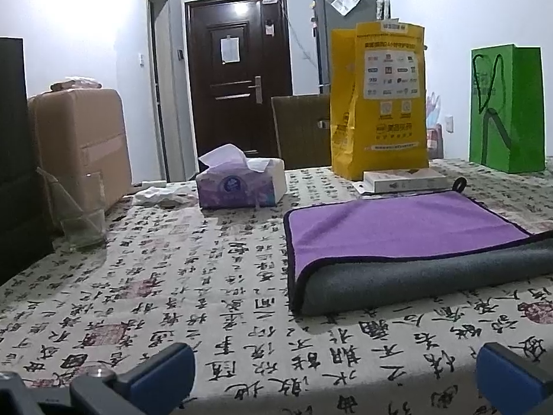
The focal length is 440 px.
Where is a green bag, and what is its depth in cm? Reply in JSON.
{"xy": [508, 125], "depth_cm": 84.2}
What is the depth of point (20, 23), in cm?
215.3
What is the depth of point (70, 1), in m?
2.41
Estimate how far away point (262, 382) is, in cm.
27.9
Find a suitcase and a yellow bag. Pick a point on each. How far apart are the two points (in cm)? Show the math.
Suitcase: pixel (77, 127), depth: about 59.4 cm
Yellow bag: pixel (376, 103), depth: about 80.3 cm
Difference in the image plane: about 48.7 cm
Depth difference = 80.3 - 59.4 = 20.9 cm
Total distance = sqrt(difference in the image plane^2 + depth difference^2) = sqrt(48.7^2 + 20.9^2) = 53.0 cm
